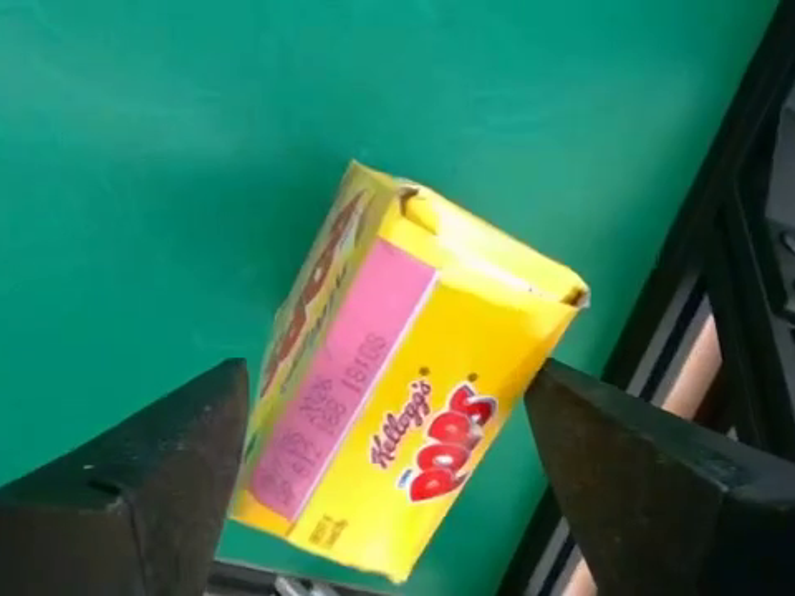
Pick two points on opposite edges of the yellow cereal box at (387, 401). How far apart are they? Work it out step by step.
Actual size ≈ 7.6 cm
Edge pixels: (313, 553), (478, 217)
Size in the image = √((478 − 313)² + (553 − 217)²) = 374 px
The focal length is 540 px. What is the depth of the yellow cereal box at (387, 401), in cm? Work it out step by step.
Distance from the camera = focal length × actual size ÷ size in the image = 540 × 7.6 ÷ 374 = 11.0 cm
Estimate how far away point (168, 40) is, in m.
0.198
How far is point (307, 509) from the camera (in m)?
0.109
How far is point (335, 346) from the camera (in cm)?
10.4
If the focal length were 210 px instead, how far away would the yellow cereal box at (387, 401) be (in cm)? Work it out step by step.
Distance from the camera = focal length × actual size ÷ size in the image = 210 × 7.6 ÷ 374 = 4.3 cm
